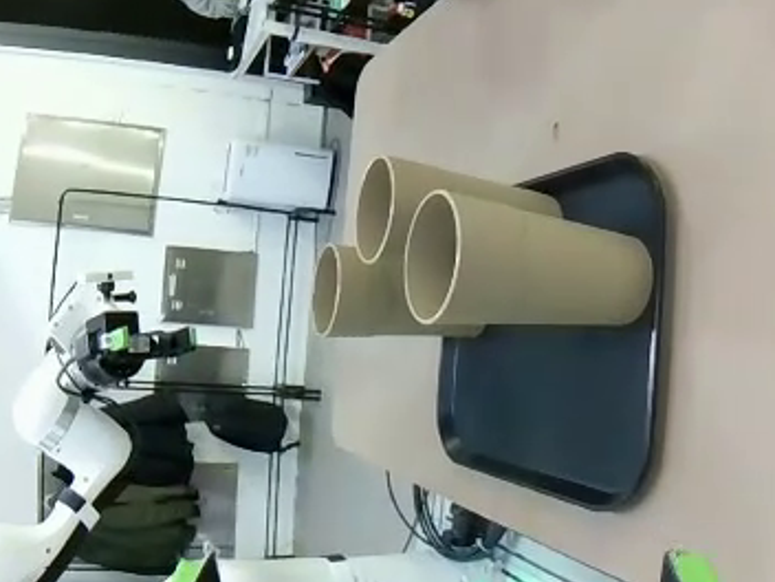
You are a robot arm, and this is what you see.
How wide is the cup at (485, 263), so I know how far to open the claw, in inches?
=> 2.8 in.
